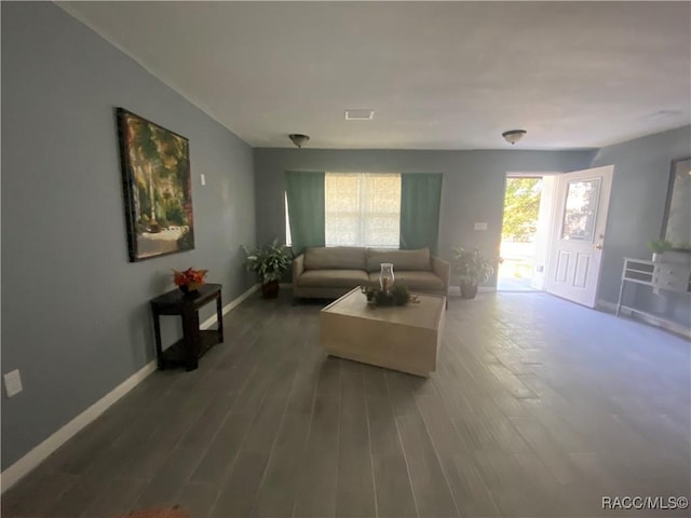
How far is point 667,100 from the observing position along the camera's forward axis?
2574mm

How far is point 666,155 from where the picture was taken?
136 inches

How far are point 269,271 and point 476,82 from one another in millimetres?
3366

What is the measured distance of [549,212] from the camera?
5074 millimetres

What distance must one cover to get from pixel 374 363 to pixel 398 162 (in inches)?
137

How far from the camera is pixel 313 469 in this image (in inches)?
57.9

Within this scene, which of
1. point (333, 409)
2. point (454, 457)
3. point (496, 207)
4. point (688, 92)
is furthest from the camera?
point (496, 207)

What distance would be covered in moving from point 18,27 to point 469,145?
466 centimetres

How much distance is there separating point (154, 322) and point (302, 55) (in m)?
2.29

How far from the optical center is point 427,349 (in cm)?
224

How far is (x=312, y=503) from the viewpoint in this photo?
1.30m

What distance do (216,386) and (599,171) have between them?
213 inches

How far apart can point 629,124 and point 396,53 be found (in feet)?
10.6

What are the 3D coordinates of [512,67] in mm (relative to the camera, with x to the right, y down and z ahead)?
(1196, -1375, 2047)

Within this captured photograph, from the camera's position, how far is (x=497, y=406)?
1.99 metres

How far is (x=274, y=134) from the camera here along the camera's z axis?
12.9 feet

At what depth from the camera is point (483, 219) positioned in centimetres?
484

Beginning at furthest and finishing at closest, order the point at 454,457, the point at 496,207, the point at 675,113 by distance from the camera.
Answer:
the point at 496,207 > the point at 675,113 > the point at 454,457

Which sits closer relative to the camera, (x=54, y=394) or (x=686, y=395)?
(x=54, y=394)

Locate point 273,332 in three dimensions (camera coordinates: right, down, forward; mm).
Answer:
(-799, 823, 3174)

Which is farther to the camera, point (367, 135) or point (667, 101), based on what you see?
point (367, 135)

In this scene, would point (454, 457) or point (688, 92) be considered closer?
point (454, 457)

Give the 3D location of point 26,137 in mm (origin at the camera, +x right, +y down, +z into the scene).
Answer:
(-1539, -586, 1377)
